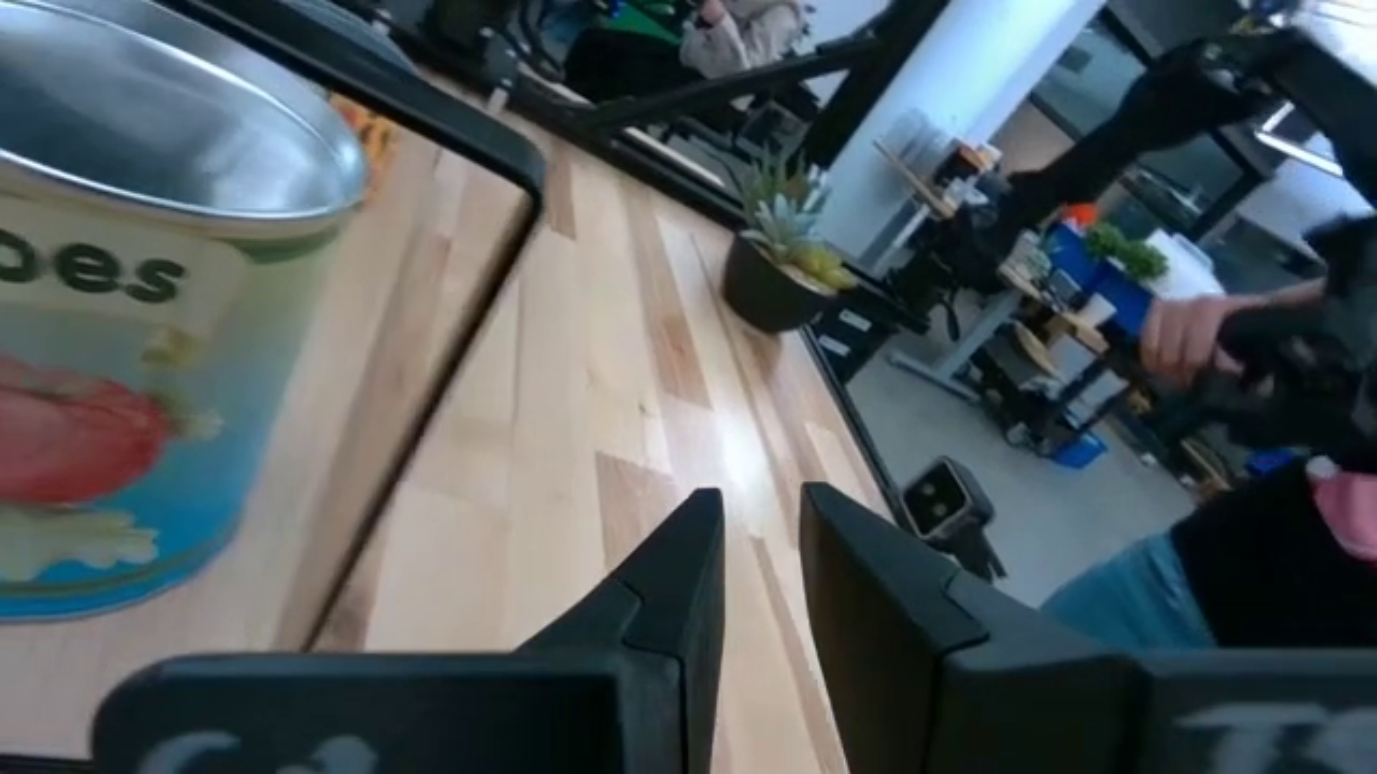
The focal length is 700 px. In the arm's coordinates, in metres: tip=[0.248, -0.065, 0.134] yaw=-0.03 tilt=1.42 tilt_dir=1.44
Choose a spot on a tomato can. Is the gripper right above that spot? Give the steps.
Tomato can: pixel (149, 323)
Going straight down, the gripper lands: below the image
Gap right in the image ≈ -0.092 m
Gap up in the image ≈ 0.008 m
Image right, in the arm's axes = (cos(yaw), sin(yaw)) = (cos(-0.03), sin(-0.03)) = (1.000, -0.030)
Image up, in the arm's axes = (-sin(yaw), cos(yaw)) = (0.030, 1.000)
Move = gap right * image right + gap up * image up = -0.092 * (1.000, -0.030) + 0.008 * (0.030, 1.000) = (-0.092, 0.011) m
Target = tip + move = (0.248, -0.065) + (-0.092, 0.011) = (0.156, -0.054) m
Length of the move = sqrt((-0.092)^2 + 0.011^2) = 0.093 m
Lined up (within 0.02 m)? 0.093 >= 0.02, so no
